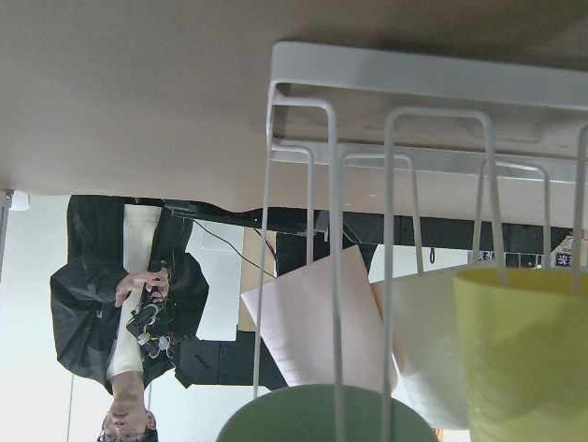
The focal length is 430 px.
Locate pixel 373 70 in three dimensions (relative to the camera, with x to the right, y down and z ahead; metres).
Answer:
(0.028, -0.052, 0.152)

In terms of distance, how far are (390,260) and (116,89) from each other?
0.151 metres

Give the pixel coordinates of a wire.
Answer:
(337,274)

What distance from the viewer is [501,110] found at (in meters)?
0.205

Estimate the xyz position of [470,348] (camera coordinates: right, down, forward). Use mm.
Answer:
(66, 48, 163)

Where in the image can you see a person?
[126, 321]

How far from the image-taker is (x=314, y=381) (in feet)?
0.739

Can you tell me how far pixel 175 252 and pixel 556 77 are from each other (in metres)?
1.478

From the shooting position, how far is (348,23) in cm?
13.8

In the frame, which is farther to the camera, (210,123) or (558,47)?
(210,123)

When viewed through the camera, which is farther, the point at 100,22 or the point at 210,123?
the point at 210,123

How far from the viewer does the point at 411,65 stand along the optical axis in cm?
15.3

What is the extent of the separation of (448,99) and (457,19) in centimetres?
6.5

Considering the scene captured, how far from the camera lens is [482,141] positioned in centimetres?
25.8

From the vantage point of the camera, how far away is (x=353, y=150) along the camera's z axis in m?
0.276

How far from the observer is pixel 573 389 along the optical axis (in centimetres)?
13.3

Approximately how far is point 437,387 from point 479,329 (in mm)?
86

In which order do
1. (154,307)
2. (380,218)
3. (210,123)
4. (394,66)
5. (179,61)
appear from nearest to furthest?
(394,66) < (179,61) < (210,123) < (380,218) < (154,307)

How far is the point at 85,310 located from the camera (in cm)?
148.0
